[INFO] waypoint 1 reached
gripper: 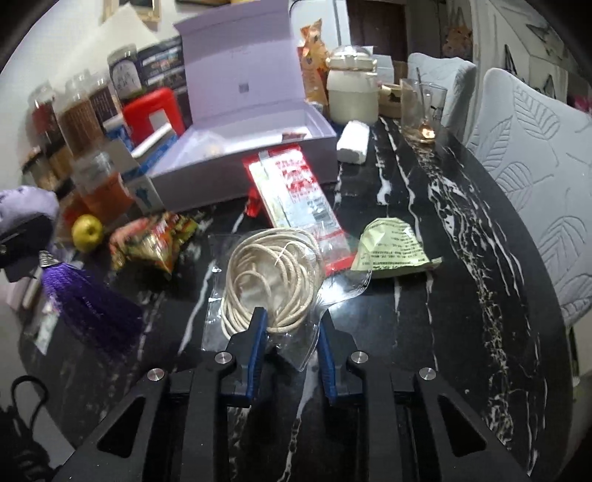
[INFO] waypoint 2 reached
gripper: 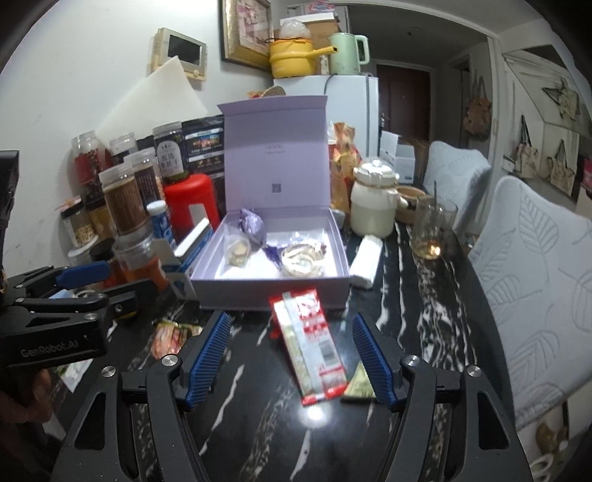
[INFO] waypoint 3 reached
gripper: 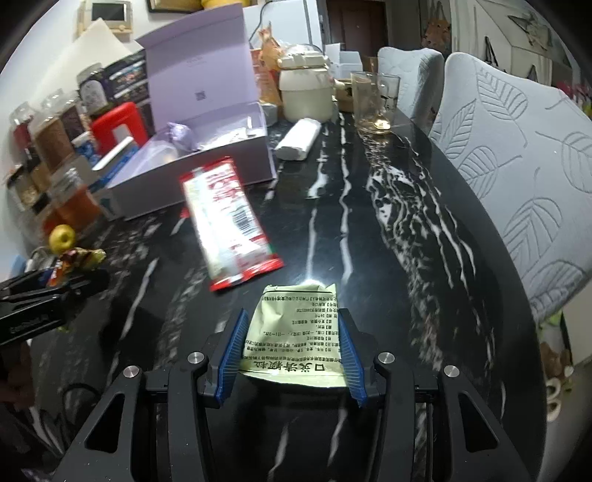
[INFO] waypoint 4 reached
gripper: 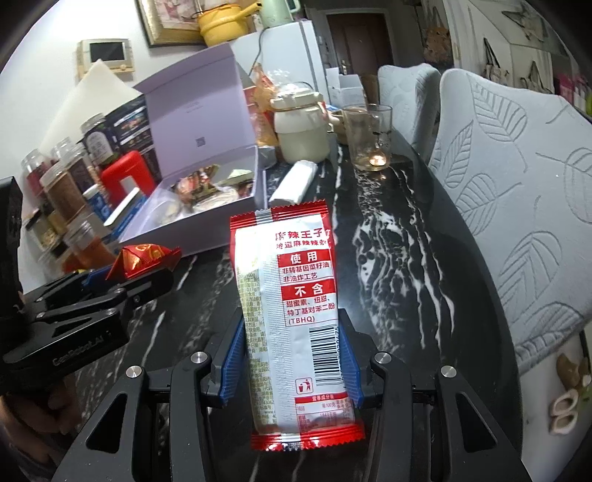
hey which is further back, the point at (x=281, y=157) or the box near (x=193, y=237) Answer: The point at (x=281, y=157)
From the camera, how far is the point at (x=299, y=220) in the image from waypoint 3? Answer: 21.2 cm
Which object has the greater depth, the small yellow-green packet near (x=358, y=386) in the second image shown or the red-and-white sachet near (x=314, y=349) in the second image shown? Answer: The red-and-white sachet
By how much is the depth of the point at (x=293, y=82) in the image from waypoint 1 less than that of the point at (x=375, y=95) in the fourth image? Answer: 38.7 cm
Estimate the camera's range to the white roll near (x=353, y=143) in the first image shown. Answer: 28.1 cm
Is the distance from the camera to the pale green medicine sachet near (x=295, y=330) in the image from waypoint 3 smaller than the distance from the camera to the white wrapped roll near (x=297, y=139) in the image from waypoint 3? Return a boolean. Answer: True
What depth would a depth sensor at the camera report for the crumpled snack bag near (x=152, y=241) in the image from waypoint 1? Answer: 16.7 cm
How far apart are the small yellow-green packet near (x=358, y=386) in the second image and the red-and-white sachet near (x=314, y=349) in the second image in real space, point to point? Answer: 6.5 cm
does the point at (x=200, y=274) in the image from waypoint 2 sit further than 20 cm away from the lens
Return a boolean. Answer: True
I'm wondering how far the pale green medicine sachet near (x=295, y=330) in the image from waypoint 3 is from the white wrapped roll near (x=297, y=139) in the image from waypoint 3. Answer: 27.5 cm
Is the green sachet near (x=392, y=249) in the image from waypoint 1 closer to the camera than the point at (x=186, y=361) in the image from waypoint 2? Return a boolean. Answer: False
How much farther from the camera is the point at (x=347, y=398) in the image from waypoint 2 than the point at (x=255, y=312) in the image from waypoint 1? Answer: 9.3 cm
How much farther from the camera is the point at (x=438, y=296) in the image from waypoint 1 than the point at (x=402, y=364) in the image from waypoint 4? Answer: 7.7 cm
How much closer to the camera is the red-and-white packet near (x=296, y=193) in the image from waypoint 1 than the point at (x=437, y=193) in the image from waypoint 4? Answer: 9.1 cm
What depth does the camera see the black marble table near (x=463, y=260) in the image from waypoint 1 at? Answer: 16.2 cm
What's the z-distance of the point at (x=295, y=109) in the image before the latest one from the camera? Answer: 35.7 cm
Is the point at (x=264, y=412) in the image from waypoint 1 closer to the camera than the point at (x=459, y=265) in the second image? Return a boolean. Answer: True
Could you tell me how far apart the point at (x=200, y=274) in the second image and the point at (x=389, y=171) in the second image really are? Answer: 38.0 cm
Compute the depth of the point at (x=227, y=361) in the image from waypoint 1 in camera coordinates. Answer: 7.3 cm
